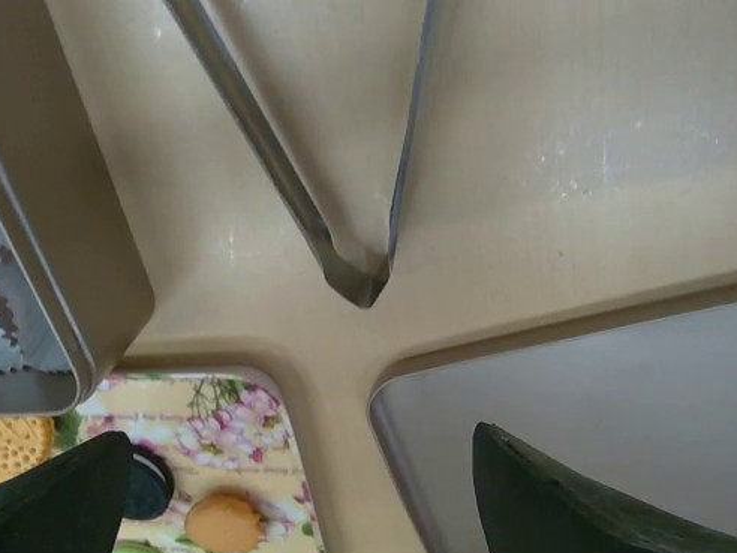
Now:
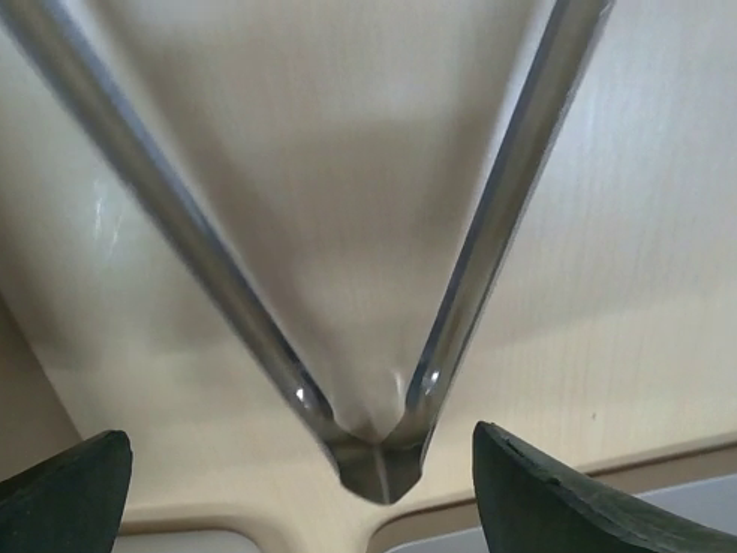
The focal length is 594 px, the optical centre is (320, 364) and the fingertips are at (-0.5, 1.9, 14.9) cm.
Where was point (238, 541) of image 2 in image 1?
[261, 374]
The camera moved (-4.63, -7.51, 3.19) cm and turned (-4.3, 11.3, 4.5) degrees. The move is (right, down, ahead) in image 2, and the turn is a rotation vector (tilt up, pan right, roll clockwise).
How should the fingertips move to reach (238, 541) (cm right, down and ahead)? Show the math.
Match in image 1: (261, 374)
Lens distortion: small
Without the rotation = (261, 374) rotated by (4.3, -11.3, -4.5) degrees = (138, 338)
Shift in y = 338 - 541 = -203 px
Pixels from centre = 338 - 364 = -26 px
Depth = (focal length * move down - pixels from centre * move ahead) / shift = (594 * (-7.51) - (-26) * 3.19) / (-203) = (-4460.94 - (-82.94)) / (-203) = -4378 / (-203) = 21.6 cm
Right of the camera = (x - centre x) * depth / focal length = (238 - 320) * 21.6 / 594 = -3.0 cm
Down from the camera = (y - centre y) * depth / focal length = (541 - 364) * 21.6 / 594 = 6.4 cm
From the fingertips = (right, down, depth) - fingertips = (-3.0, 6.4, 21.6) - (-0.5, 1.9, 14.9) = (-2.5, 4.5, 6.7) cm
Between the fingers? no
